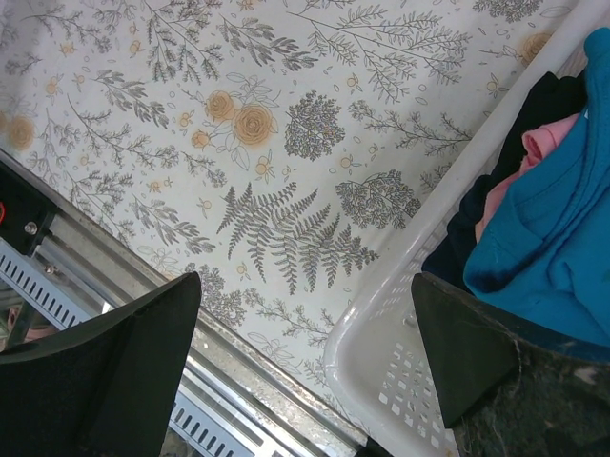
> Left or right: where is the basket at (376, 362) relative to the jaws?
right
> Quick one: is the blue garment at (538, 264) leftward of the tool tip? (Y/N)
N
> What distance along the pointing axis separates the jaws from the basket at (376, 362)?
I'd say 2.0 centimeters.
> Along the approach direction, how far must the gripper still advance to reach the blue garment at (538, 264)?
Looks like 2.4 centimeters.
